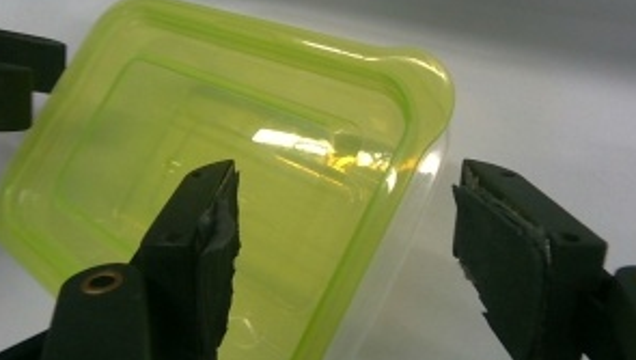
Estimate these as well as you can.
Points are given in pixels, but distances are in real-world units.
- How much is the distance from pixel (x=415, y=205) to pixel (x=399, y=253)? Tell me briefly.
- Straight line: 1.8 cm.
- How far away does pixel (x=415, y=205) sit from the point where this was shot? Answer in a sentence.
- Pixel (x=415, y=205) sits about 16.7 cm away.
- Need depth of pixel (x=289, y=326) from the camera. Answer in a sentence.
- It's about 17.0 cm away.
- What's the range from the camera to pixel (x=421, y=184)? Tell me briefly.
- Depth: 16.9 cm.
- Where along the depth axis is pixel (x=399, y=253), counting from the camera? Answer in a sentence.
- Its depth is about 16.4 cm.
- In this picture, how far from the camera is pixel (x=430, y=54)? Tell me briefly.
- About 18.1 cm.
